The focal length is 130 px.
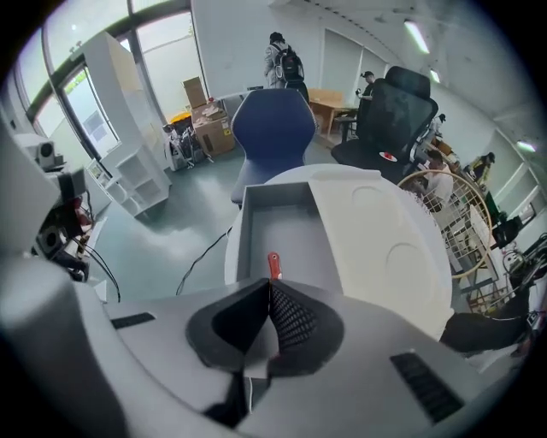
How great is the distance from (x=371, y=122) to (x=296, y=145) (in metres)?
0.75

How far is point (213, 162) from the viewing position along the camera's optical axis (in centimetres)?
165.1

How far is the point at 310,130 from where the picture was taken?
0.59m

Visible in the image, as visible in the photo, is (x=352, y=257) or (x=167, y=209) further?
(x=167, y=209)

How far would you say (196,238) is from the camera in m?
1.03

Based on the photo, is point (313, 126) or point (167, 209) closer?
point (313, 126)

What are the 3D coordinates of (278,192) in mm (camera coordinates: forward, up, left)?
(218, 43, -11)

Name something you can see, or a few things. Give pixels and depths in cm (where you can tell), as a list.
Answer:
- box (282, 223): 23.0 cm
- knife (273, 263)

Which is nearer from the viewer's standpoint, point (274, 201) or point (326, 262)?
point (326, 262)

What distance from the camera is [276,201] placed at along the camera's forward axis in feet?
0.78

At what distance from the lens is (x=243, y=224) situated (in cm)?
17.6

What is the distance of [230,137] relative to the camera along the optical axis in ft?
5.37

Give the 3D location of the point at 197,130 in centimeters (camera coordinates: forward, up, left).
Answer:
(137.2, 113.7, 97.9)

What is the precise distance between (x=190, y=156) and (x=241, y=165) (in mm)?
814

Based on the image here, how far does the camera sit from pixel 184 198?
1.32 m

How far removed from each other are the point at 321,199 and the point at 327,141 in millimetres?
2618

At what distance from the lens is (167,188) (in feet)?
4.62

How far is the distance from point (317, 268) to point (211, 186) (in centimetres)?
147.6
